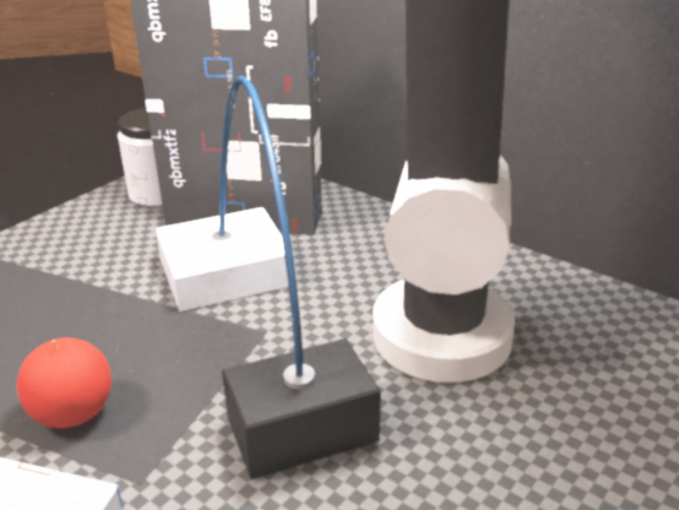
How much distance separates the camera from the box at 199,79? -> Estimated at 83.0 centimeters.
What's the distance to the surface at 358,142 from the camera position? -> 97.3 centimeters from the camera.
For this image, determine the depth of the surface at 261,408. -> Somewhere near 58.0 centimeters.
